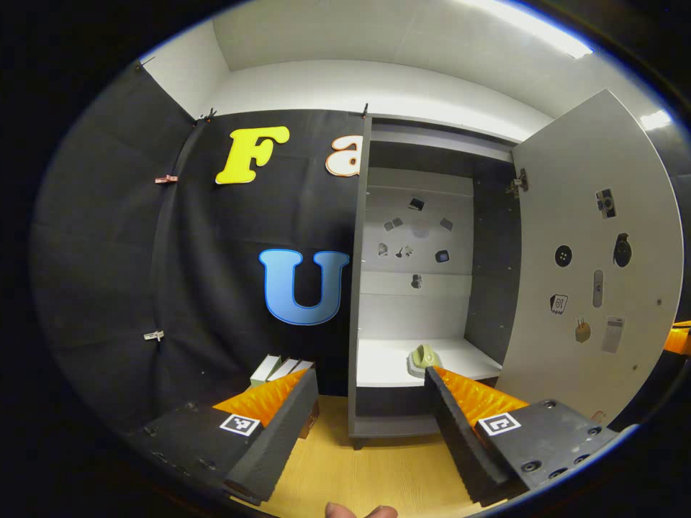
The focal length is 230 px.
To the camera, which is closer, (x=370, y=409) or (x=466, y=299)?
(x=370, y=409)

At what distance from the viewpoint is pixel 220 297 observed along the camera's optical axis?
795 millimetres

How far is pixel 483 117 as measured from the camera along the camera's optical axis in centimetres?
86.1

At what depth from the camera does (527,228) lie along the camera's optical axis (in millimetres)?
373

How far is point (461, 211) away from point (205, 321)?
107.3 centimetres

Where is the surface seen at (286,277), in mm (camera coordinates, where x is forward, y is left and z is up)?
(826, 217, -76)

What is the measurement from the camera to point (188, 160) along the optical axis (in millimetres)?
794

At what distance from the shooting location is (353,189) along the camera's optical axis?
85.1 cm

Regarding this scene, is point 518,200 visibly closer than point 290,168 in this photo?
Yes

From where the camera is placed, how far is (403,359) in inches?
20.48

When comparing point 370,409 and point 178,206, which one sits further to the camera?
point 178,206

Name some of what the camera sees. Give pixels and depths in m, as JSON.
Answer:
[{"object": "cabinet", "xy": [415, 287], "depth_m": 0.696}, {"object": "shelf", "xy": [386, 363], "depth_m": 0.500}]

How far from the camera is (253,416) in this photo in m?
0.084

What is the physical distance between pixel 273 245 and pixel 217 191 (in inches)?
14.62

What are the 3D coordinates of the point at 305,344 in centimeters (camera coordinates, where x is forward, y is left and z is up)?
(82.3, 16.0, -37.0)

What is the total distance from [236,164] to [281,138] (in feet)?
0.741

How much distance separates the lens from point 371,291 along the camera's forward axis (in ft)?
2.300

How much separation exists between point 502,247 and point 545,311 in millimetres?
255
